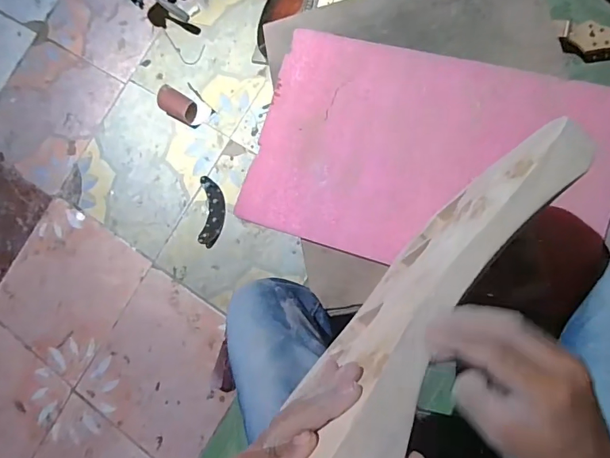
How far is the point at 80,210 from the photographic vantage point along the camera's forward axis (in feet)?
4.218

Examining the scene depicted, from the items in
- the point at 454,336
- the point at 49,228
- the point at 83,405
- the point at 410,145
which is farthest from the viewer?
the point at 49,228

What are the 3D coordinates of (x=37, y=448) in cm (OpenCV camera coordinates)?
(-72.1, 59.4, 121.3)

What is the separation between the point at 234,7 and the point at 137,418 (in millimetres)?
1155

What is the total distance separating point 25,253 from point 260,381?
43.32 inches

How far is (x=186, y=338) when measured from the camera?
1139mm

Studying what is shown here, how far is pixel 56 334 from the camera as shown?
48.18 inches

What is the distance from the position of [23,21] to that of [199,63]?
25.09 inches

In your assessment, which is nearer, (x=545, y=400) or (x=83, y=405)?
(x=545, y=400)

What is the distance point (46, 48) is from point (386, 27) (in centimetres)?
119.1

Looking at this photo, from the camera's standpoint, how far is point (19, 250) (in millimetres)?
1324

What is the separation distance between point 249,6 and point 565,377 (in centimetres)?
123.3

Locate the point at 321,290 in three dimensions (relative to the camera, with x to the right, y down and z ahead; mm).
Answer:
(27, 97, 663)

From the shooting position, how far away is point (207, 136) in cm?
121.1

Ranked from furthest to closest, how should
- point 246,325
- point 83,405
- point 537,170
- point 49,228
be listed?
point 49,228 → point 83,405 → point 246,325 → point 537,170

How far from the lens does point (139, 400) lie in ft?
3.805

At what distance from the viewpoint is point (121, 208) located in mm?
1265

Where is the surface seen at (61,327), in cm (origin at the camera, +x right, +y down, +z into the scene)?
(-66.4, 27.1, 122.3)

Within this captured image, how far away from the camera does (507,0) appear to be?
2.049ft

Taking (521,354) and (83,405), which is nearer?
(521,354)

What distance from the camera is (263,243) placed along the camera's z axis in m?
1.122

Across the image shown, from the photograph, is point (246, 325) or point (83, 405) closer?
point (246, 325)

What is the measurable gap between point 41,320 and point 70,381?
0.614 ft
